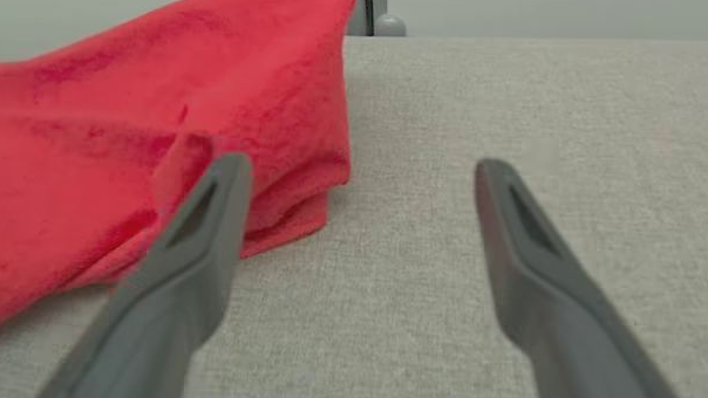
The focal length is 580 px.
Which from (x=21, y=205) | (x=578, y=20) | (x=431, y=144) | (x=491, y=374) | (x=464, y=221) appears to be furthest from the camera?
(x=578, y=20)

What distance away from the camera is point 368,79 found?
13.82 inches

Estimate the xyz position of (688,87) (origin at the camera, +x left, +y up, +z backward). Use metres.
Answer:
(-0.198, 0.066, -0.327)

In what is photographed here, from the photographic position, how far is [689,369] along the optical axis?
0.196 m

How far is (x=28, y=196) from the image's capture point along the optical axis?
0.223m

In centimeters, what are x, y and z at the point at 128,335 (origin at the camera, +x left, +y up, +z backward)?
(2.8, -1.7, -7.3)

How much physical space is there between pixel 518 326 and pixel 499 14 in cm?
63.3

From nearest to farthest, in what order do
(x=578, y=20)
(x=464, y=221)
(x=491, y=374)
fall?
(x=491, y=374), (x=464, y=221), (x=578, y=20)

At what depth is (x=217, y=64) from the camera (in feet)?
0.807

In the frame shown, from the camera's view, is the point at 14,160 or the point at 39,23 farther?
the point at 39,23

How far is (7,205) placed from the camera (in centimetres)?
21.9

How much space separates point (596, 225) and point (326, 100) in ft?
0.417

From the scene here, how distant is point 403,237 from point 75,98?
0.536 ft

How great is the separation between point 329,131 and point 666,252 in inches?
5.71

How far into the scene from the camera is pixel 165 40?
0.259 m

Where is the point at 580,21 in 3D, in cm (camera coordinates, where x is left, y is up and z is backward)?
(-26.3, 20.6, -63.7)

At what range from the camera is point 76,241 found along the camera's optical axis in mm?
216

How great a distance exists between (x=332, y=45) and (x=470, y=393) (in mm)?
137

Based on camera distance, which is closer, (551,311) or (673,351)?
(551,311)

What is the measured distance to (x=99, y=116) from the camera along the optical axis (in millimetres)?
248

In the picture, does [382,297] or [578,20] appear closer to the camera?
[382,297]

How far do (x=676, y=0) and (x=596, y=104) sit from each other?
1.301ft

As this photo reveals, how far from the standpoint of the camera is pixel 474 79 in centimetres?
34.6
